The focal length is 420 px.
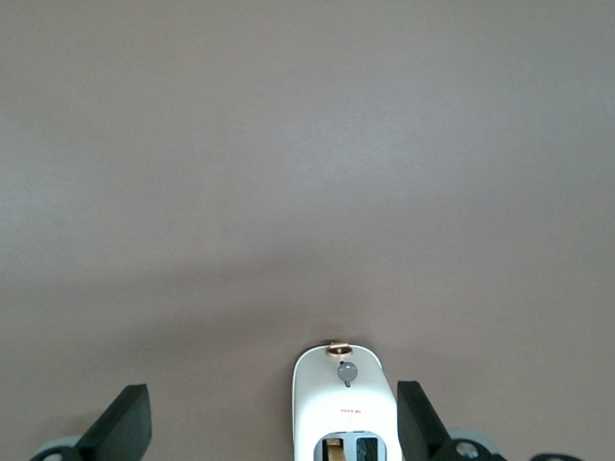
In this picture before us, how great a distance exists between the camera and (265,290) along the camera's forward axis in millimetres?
644

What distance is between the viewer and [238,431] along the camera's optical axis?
2.182ft

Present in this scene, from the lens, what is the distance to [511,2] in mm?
606

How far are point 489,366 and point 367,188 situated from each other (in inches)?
13.43

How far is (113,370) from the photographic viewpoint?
2.148ft

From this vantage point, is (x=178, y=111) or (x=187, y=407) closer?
(x=178, y=111)

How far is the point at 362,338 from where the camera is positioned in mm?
652

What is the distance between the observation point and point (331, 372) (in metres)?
0.550

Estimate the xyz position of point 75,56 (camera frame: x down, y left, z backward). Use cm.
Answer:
(-25.5, 34.1, -61.0)

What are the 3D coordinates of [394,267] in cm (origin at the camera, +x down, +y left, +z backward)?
(5.6, -13.2, -64.2)

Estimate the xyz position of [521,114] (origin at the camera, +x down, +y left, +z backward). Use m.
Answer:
(-0.171, -0.315, -0.621)

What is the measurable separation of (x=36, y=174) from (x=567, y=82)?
2.628 ft

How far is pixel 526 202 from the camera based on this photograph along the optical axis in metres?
0.633

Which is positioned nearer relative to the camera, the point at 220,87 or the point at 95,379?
the point at 220,87

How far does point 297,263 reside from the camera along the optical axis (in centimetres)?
64.1

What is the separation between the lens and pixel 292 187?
630 mm

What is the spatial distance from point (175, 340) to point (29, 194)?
1.025 feet

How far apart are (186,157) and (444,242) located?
1.341ft

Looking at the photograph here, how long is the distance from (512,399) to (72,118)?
2.644ft

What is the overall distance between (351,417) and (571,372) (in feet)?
1.306
